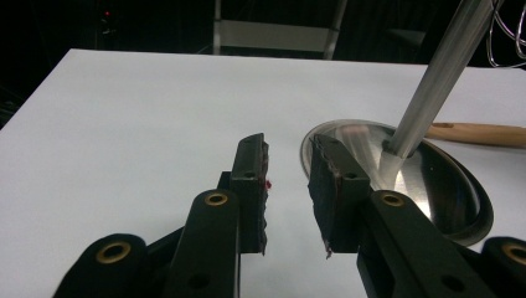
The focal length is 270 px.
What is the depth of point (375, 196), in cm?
7.3
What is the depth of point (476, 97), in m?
0.386
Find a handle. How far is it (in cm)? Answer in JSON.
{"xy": [491, 134], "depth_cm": 26.7}
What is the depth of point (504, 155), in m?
0.266
